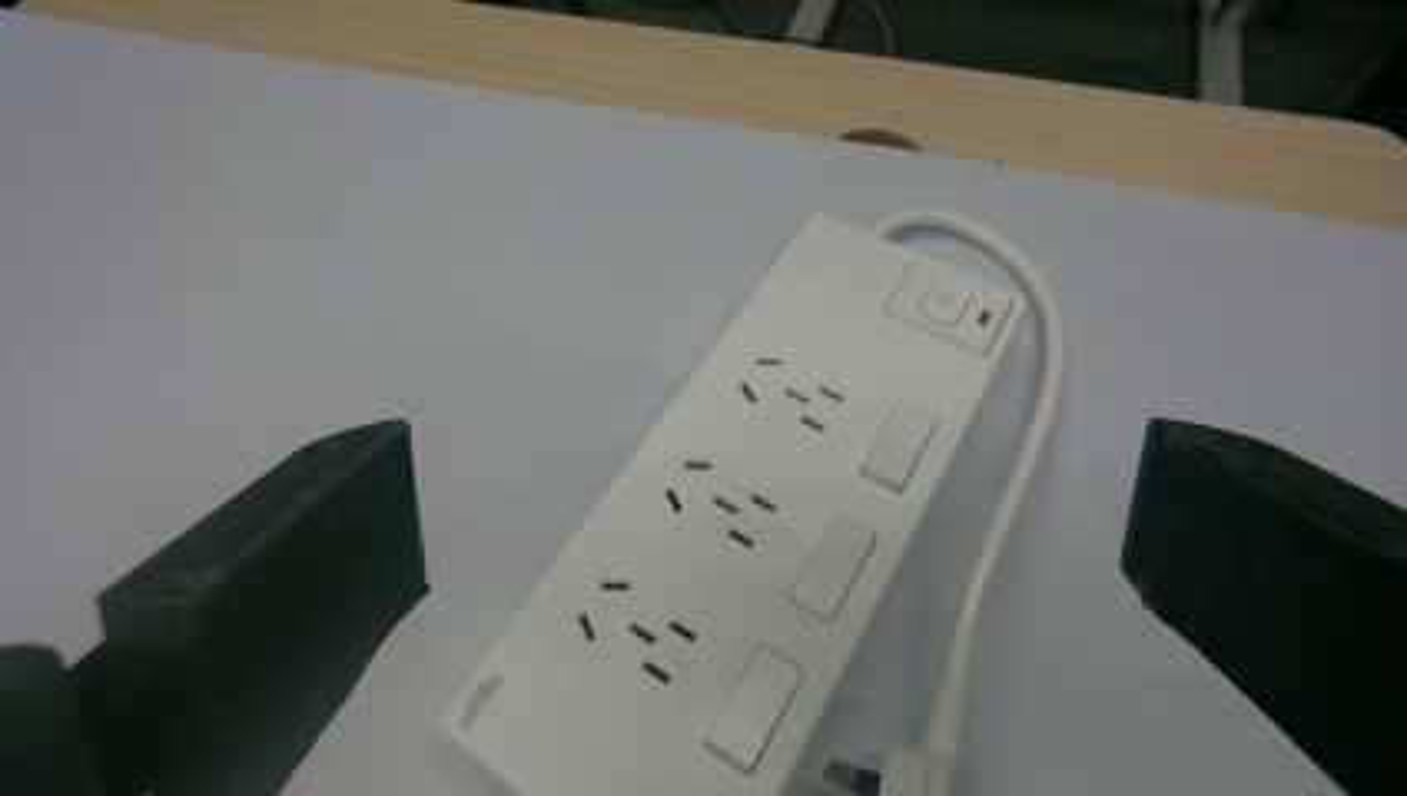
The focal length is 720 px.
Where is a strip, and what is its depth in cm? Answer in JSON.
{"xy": [748, 512], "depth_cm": 21.4}
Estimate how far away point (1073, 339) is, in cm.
26.8
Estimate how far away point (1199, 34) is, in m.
1.281
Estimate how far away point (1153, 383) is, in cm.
25.7
